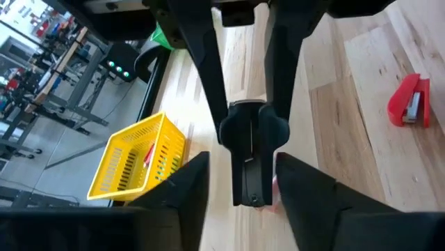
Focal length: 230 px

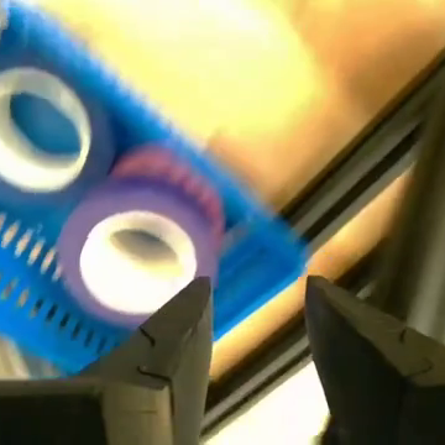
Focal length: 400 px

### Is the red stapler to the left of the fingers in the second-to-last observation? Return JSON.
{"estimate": false}

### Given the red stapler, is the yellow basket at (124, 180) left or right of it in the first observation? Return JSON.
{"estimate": "left"}

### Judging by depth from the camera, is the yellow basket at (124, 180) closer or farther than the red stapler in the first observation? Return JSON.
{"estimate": "farther"}

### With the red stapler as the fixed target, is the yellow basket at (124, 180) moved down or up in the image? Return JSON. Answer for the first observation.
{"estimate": "up"}

